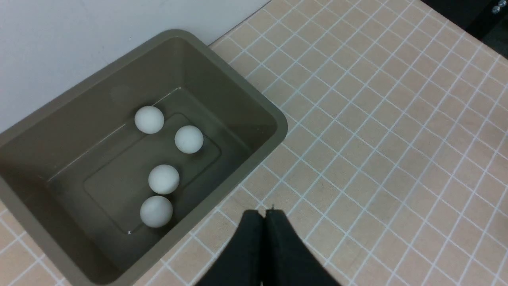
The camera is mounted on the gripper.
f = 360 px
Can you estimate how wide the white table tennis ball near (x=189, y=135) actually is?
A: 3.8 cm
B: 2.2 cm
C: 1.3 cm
A
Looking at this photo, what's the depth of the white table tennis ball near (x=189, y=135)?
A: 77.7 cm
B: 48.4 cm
B
